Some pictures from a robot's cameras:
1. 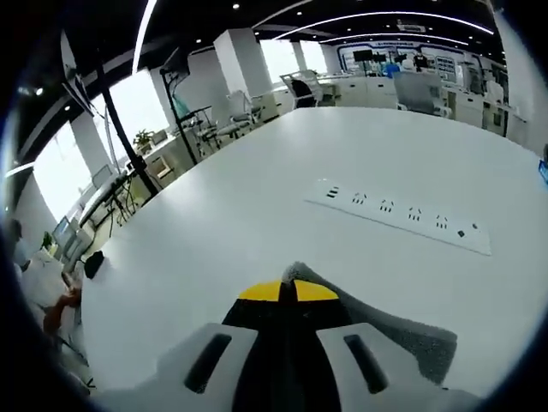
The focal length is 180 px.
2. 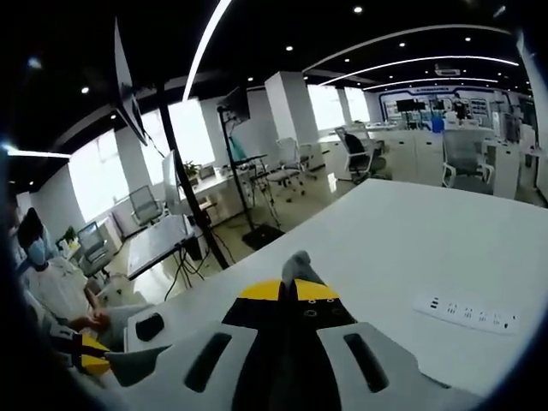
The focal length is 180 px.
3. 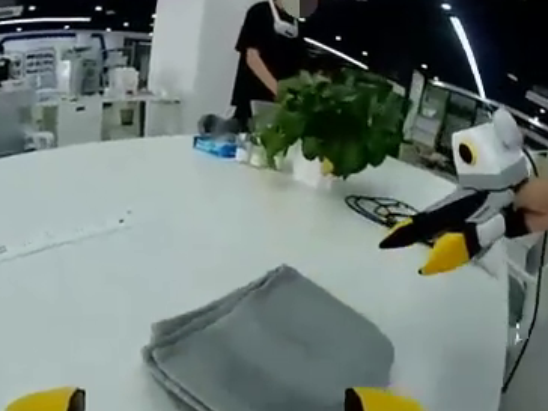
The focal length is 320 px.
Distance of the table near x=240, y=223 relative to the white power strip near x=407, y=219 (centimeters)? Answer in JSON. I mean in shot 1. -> {"value_cm": 24}
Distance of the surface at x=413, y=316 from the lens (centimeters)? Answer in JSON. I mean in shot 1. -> {"value_cm": 11}
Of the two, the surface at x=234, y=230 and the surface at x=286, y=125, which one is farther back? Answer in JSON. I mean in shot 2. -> {"value": "surface at x=286, y=125"}
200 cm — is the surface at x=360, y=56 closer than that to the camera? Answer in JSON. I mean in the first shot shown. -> {"value": false}
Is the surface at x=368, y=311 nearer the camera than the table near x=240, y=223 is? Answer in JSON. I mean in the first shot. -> {"value": true}
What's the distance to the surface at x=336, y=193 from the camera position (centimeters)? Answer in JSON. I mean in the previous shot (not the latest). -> {"value_cm": 271}
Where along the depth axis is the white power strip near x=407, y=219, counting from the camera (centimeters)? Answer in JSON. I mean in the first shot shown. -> {"value_cm": 19}
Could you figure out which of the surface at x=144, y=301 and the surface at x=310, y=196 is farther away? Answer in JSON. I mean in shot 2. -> {"value": "surface at x=310, y=196"}
